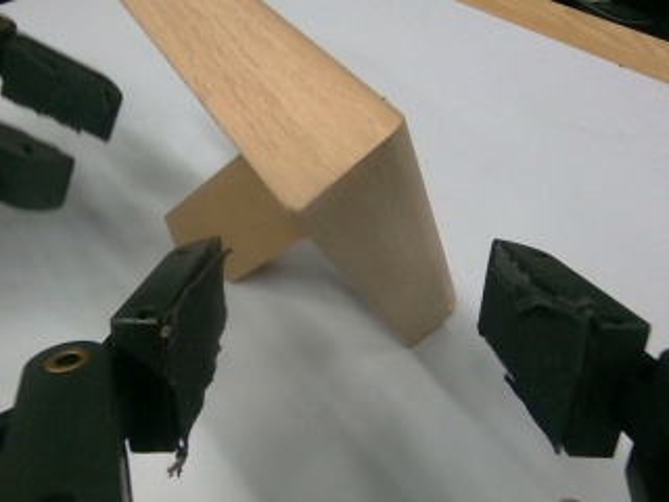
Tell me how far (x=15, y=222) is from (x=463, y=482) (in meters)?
0.238

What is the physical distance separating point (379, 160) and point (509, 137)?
0.207 m

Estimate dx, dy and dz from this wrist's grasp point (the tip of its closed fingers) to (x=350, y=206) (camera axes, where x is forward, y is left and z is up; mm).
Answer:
(-20, -1, 16)

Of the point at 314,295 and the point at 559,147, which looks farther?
the point at 559,147

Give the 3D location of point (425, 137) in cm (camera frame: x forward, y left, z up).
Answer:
(26.7, -5.2, 6.6)

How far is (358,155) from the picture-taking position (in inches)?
3.34

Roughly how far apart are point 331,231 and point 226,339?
110 mm

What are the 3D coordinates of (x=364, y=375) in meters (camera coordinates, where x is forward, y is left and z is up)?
(0.179, -0.012, -0.049)

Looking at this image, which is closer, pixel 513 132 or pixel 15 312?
pixel 15 312

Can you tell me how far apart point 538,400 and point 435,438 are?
0.095 metres

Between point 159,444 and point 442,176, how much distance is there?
0.207 meters

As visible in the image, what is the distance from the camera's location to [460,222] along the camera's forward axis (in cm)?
22.7

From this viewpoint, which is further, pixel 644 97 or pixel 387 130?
pixel 644 97

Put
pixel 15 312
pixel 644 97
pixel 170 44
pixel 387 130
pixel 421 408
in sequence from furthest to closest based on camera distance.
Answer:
pixel 644 97
pixel 15 312
pixel 421 408
pixel 170 44
pixel 387 130

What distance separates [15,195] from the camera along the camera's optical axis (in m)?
0.130

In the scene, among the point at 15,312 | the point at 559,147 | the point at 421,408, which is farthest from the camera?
the point at 559,147

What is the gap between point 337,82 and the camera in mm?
93

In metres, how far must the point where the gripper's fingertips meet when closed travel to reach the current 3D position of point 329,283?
0.093

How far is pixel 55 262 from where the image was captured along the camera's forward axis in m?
0.210

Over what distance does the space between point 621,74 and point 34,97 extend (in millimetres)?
336

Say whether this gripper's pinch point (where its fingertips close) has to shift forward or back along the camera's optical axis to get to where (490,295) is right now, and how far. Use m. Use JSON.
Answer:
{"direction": "back", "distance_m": 0.018}

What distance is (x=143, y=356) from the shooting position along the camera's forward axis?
67 millimetres

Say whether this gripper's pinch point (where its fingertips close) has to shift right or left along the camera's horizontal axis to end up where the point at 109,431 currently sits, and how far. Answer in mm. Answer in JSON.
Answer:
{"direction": "left", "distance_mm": 29}

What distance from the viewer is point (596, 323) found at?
0.069 m

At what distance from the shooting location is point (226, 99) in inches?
4.00

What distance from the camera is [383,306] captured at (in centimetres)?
14.3

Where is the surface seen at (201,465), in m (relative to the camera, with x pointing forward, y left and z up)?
(0.158, 0.047, -0.076)
